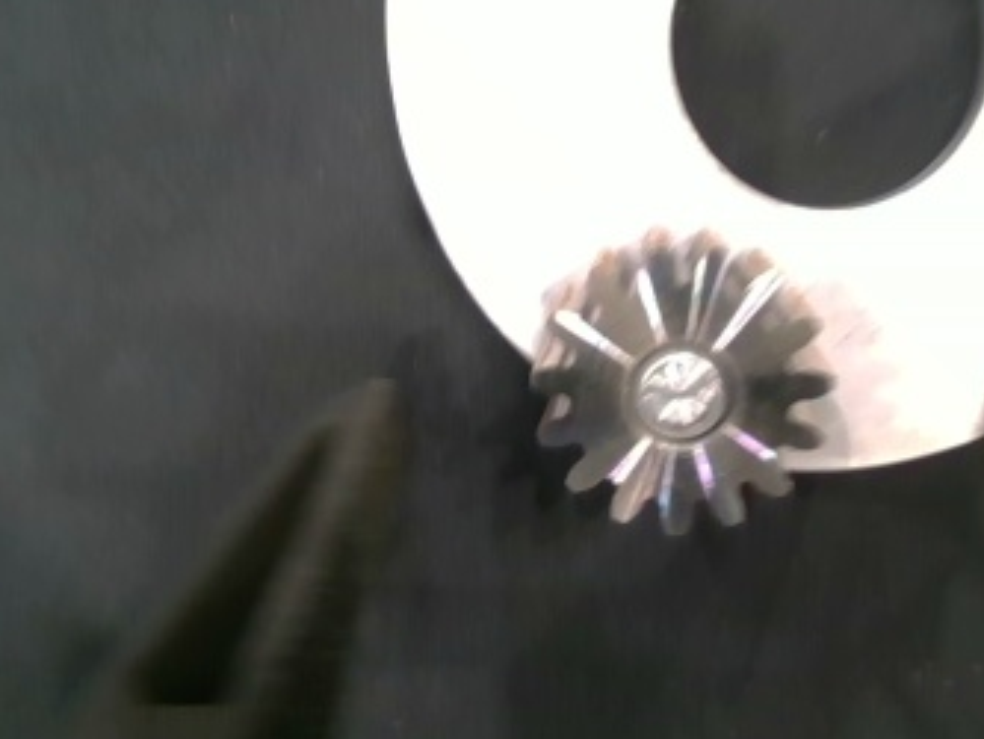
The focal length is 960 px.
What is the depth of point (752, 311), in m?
0.133
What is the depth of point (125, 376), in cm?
17.6
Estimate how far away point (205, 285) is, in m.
0.169
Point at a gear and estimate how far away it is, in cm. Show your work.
Location: (678, 332)
Opposite edges: (537, 349), (791, 405)
Size in the image = √((791 - 537)² + (405 - 349)²) = 260 px
True size ≈ 3.8 cm
Distance = focal length × true size / size in the image = 960 × 3.8 / 260 = 14.0 cm
